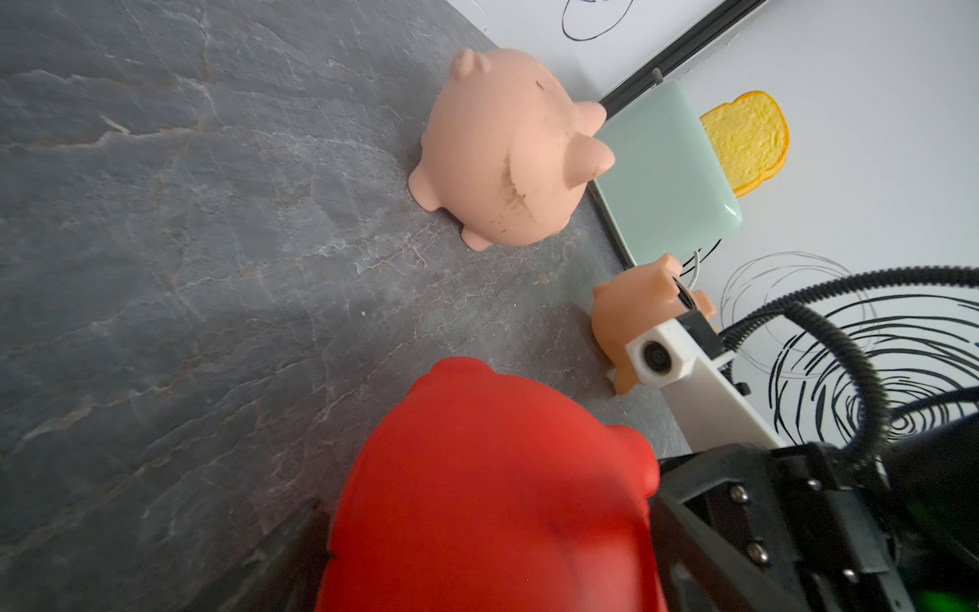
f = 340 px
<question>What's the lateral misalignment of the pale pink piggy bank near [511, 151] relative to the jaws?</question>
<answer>0.014 metres to the right.</answer>
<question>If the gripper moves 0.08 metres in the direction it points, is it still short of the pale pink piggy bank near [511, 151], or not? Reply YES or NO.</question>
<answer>YES.</answer>
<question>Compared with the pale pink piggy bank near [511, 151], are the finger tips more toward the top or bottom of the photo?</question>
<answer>Bottom.</answer>
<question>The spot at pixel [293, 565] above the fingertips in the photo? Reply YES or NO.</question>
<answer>NO.</answer>
